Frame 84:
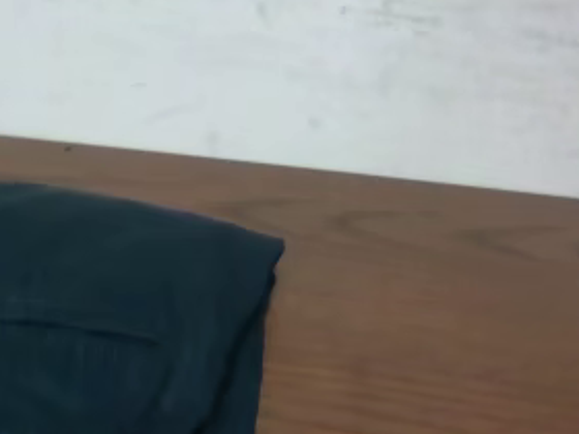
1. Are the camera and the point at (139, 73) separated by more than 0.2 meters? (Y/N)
Y
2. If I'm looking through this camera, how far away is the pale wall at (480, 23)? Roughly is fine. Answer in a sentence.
In camera coordinates, the pale wall at (480, 23) has a depth of 0.55 meters.
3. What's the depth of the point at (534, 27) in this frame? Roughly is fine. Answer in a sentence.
From the lens, the point at (534, 27) is about 0.55 meters away.
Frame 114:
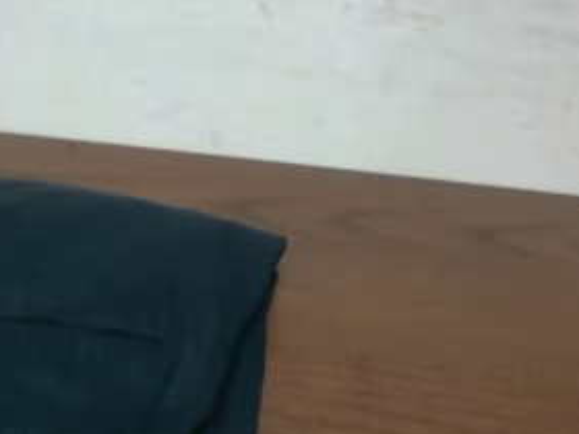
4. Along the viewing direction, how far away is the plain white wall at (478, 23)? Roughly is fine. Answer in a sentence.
The plain white wall at (478, 23) appears at a camera distance of 0.56 meters.
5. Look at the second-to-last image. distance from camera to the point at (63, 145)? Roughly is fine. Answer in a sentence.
The distance between the camera and the point at (63, 145) comes out to 0.60 meters.
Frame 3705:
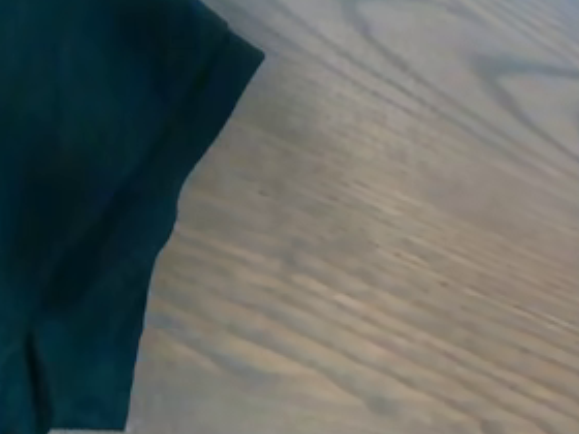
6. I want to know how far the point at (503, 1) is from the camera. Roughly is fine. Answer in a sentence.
In camera coordinates, the point at (503, 1) has a depth of 0.50 meters.
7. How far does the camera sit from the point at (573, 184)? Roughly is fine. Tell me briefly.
The point at (573, 184) sits 0.48 meters from the camera.
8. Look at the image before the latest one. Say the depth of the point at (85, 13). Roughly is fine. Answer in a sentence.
Measured from the camera, the point at (85, 13) is 0.56 meters away.
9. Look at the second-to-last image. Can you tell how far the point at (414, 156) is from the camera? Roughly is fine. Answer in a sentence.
Looking through the camera, the point at (414, 156) is about 0.61 meters away.
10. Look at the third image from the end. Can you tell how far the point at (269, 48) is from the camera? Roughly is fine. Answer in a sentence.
The distance between the camera and the point at (269, 48) comes out to 0.57 meters.
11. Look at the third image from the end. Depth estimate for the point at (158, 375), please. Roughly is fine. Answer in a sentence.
The point at (158, 375) appears at a camera distance of 0.30 meters.
